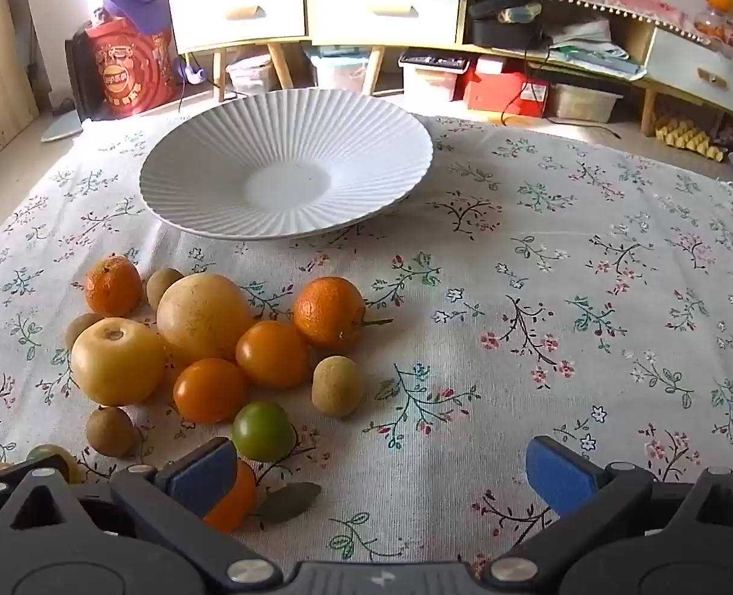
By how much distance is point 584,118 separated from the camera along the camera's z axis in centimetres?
114.0

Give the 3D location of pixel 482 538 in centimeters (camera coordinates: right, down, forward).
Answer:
(4.7, 9.7, 15.7)

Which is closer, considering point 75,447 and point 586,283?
point 75,447

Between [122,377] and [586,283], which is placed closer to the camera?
[122,377]

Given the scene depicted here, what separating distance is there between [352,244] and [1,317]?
0.254 metres

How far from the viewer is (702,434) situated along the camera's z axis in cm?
18.5

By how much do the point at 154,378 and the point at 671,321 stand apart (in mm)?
303

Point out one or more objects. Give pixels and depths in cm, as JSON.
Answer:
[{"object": "ribbed white plate", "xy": [290, 169], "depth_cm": 33.6}]

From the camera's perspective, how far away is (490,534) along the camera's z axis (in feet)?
0.520

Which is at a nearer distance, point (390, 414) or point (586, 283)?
point (390, 414)

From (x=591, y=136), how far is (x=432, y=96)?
0.461m

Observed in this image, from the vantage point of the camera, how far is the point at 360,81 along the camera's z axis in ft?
3.804

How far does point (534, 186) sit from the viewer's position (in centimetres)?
33.5

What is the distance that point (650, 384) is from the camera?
0.682ft

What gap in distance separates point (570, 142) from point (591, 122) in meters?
0.962

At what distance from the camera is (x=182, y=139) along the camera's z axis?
31.9 cm

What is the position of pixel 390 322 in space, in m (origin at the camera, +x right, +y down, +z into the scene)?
(0.012, 0.013, 0.235)

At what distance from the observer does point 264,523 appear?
16.5 centimetres
